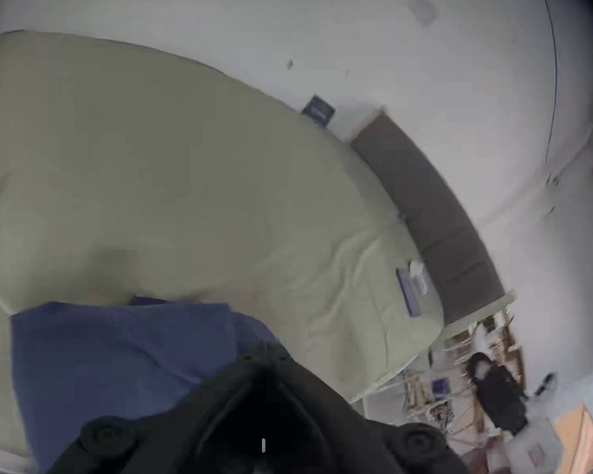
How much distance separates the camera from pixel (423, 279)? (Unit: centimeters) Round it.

81 cm

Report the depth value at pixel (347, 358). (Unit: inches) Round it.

14 in

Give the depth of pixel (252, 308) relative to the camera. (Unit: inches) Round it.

11 in

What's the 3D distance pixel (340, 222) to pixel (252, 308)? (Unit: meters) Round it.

0.39 m

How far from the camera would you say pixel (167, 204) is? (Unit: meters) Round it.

0.28 m

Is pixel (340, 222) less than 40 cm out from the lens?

no

